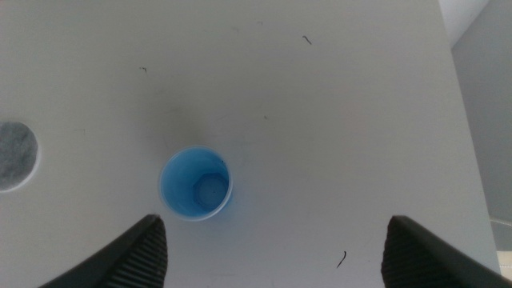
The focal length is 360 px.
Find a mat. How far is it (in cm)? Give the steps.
Position in the image: (14, 154)
Edges: (20, 122), (20, 186)
Span in pixels = 186 - 122 = 64 px
Actual span: about 7.9 cm
Depth = focal length * actual span / span in pixels = 360 * 7.9 / 64 = 44.4 cm
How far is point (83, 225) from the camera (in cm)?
42.3
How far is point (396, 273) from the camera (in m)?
0.109
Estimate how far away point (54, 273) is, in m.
0.409
